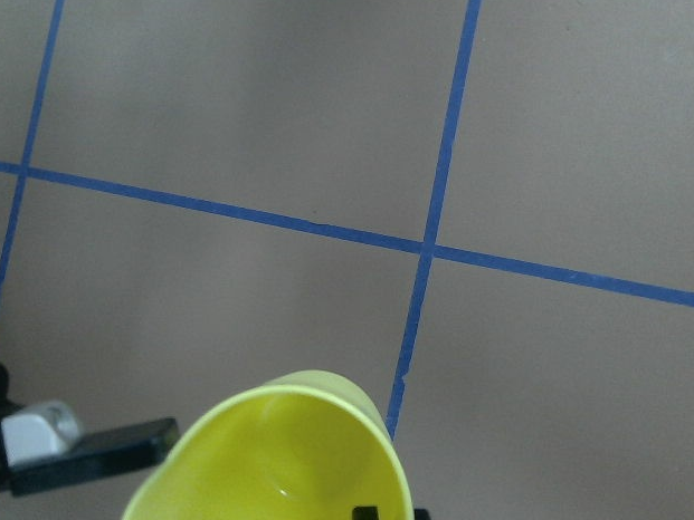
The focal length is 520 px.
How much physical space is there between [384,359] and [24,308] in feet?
1.153

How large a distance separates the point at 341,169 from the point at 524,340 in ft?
0.653

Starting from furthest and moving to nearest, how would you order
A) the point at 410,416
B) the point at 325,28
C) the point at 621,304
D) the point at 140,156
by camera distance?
the point at 140,156
the point at 325,28
the point at 410,416
the point at 621,304

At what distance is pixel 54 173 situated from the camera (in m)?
0.493

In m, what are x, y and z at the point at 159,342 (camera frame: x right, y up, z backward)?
(-0.167, -0.073, -0.459)

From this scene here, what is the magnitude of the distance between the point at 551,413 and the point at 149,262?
35.8 cm

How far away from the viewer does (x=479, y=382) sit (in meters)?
0.396

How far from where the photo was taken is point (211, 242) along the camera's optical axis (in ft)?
1.483

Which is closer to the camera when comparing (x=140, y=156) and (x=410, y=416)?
(x=410, y=416)

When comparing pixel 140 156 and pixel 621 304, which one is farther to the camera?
pixel 140 156

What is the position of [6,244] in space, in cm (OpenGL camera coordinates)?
(-33.4, 1.5, -50.3)

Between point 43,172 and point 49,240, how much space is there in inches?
2.65

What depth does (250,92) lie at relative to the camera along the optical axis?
0.450 meters

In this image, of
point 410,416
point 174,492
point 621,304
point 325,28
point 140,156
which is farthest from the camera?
point 140,156

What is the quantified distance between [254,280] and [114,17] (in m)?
0.288

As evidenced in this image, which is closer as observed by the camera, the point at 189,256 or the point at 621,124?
the point at 621,124

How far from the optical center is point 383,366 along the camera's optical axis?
41.3 cm

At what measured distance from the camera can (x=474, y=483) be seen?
1.291ft

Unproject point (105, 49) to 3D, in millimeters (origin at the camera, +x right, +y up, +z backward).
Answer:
(-228, 199, -486)

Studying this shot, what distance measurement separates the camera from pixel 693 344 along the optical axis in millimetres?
365

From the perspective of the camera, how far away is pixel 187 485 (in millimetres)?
172

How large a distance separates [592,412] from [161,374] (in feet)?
1.160

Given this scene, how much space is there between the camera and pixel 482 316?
0.398 m
